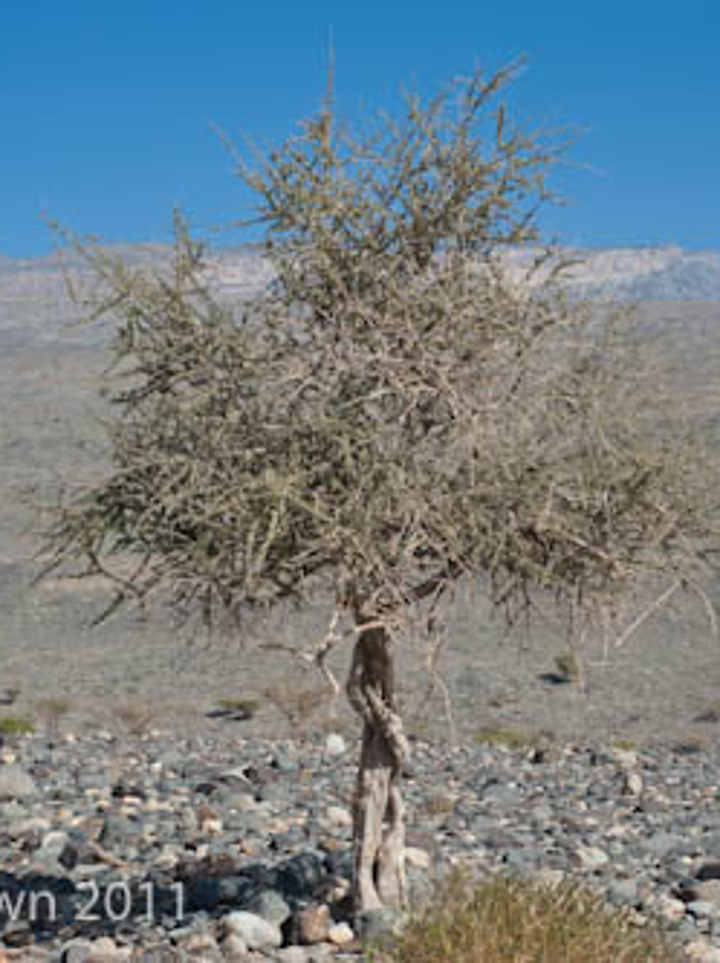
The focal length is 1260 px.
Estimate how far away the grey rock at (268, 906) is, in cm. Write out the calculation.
Edge pixels: (252, 897), (289, 917)
Physical span ~ 24.0 cm
Span in pixels = sqrt((289 - 252)**2 + (917 - 897)**2) = 42 px
Distance from the camera = focal length * physical span / span in pixels = 1260 * 24.0 / 42 = 720.0 cm
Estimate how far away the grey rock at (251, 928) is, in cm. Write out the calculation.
Edge pixels: (221, 921), (281, 941)
Physical span ~ 34.8 cm
Span in pixels = sqrt((281 - 221)**2 + (941 - 921)**2) = 63 px
Distance from the camera = focal length * physical span / span in pixels = 1260 * 34.8 / 63 = 696.0 cm
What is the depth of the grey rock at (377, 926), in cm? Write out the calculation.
Edge pixels: (355, 924), (403, 924)
Physical span ~ 26.0 cm
Span in pixels = 403 - 355 = 48 px
Distance from the camera = focal length * physical span / span in pixels = 1260 * 26.0 / 48 = 682.5 cm
